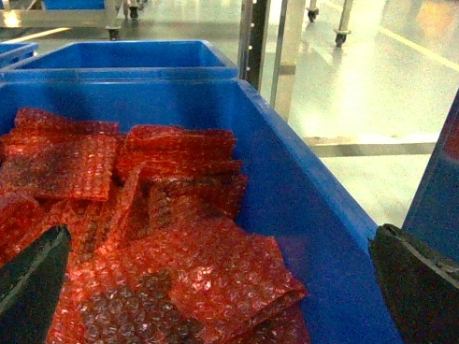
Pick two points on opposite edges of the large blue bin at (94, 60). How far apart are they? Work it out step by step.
True span ≈ 35.4 cm
Opposite edges: (19, 61), (228, 59)
Span in the image = √((228 - 19)² + (61 - 59)²) = 209 px
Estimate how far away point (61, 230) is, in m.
0.096
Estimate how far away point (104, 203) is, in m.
0.393
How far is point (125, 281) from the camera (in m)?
0.264
